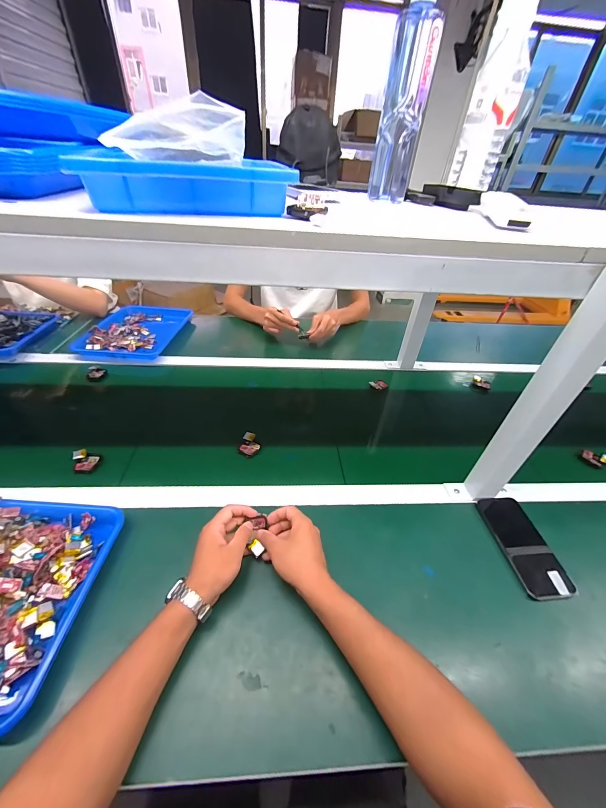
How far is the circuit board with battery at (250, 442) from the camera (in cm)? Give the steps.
Edges: (254, 433), (245, 456)
Actual span ≈ 5.2 cm
Span in pixels = √((254 − 245)² + (456 − 433)²) = 25 px
Focal length ≈ 300 px
Depth = focal length × actual span / span in pixels = 300 × 5.2 / 25 = 62.4 cm
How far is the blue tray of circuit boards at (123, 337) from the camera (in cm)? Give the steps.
Edges: (69, 348), (192, 312)
Actual span ≈ 38.5 cm
Span in pixels = √((192 − 69)² + (348 − 312)²) = 128 px
Depth = focal length × actual span / span in pixels = 300 × 38.5 / 128 = 90.2 cm
